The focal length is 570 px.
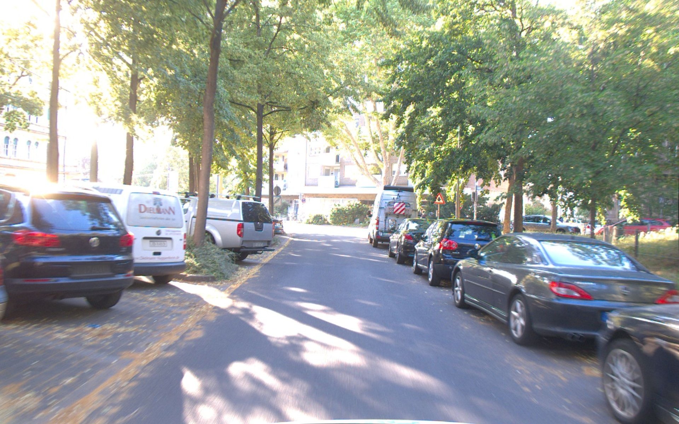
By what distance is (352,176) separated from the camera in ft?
228

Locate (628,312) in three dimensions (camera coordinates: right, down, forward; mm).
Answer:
(2265, 795, 4561)

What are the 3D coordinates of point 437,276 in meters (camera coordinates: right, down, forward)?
(2.03, 1.41, 12.44)

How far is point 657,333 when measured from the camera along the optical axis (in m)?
4.10

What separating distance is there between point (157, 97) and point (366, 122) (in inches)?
1386

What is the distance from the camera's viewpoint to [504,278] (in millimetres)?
7543

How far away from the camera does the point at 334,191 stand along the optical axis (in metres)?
69.4

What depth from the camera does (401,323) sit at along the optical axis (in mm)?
7818

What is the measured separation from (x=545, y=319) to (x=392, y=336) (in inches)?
70.2

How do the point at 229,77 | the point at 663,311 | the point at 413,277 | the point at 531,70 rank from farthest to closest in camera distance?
the point at 229,77 > the point at 413,277 > the point at 531,70 > the point at 663,311

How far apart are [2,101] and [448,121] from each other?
25854mm

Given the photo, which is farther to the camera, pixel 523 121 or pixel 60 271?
pixel 523 121

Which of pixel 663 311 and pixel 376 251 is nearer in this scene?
pixel 663 311

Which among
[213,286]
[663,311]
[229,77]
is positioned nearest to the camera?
[663,311]

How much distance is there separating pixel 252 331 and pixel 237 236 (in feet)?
28.6

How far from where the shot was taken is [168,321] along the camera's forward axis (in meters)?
7.76

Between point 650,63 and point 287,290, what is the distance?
28.9 feet

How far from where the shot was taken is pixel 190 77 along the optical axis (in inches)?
816

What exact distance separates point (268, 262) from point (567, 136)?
889 cm

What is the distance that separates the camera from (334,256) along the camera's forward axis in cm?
2008

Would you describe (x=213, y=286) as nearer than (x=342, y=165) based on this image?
Yes

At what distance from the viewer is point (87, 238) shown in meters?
7.28

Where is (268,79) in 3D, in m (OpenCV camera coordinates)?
(-3.16, -5.06, 23.48)
